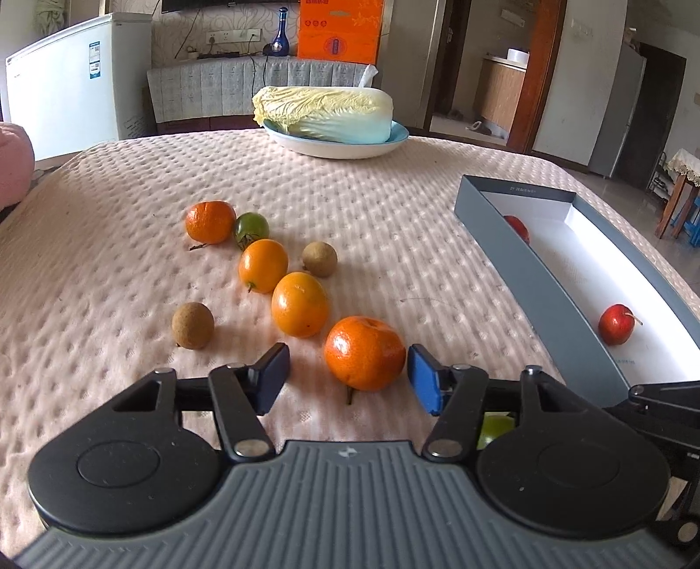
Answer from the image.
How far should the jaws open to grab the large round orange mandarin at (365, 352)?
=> Roughly 3.8 cm
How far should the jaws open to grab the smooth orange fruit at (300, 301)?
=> Roughly 3.1 cm
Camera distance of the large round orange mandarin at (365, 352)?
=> Roughly 14.1 cm
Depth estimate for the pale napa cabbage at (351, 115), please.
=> Roughly 38.1 cm
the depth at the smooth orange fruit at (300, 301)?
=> Roughly 16.7 cm
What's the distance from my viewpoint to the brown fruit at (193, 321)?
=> Roughly 15.6 cm
